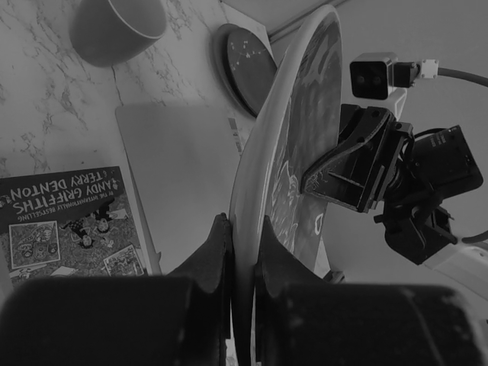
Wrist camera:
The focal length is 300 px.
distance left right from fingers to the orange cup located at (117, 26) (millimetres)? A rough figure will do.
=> 136 left
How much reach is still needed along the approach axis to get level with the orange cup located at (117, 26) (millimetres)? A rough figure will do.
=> 248
